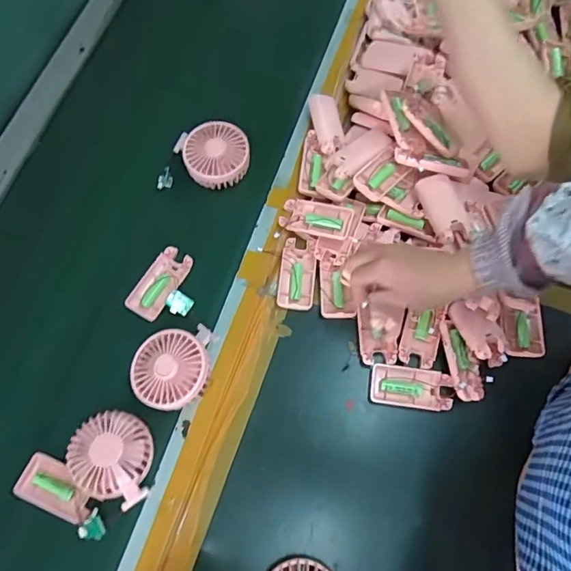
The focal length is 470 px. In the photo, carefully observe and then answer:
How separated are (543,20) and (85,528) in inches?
35.70

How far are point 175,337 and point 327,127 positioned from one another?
354 mm

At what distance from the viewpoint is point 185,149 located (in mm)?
644

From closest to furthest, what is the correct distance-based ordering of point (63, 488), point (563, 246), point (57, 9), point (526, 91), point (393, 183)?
point (563, 246)
point (526, 91)
point (63, 488)
point (393, 183)
point (57, 9)

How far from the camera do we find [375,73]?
0.68m

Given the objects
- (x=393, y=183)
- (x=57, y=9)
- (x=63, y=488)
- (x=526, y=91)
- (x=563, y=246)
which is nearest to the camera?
(x=563, y=246)

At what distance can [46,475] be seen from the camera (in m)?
0.53

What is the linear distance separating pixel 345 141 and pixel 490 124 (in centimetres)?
22.3

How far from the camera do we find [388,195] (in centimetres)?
62.3

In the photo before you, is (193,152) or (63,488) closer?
(63,488)

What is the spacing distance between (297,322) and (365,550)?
0.27 metres

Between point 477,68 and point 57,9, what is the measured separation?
3.857 feet

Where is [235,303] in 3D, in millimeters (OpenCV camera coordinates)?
(-63, 23, 594)

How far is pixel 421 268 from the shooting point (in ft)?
1.56

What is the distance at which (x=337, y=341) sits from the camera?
1.957ft

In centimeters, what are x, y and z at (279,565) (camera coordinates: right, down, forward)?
(-0.6, 30.0, 50.3)

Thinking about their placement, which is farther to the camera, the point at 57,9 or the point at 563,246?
the point at 57,9

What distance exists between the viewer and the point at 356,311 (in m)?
0.60

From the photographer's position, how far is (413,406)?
55.9 cm

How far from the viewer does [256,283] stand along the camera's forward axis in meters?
0.60

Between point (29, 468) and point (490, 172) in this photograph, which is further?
point (490, 172)

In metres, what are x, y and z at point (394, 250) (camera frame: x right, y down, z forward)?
(0.117, -0.038, 0.504)

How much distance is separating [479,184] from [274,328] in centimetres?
34.0
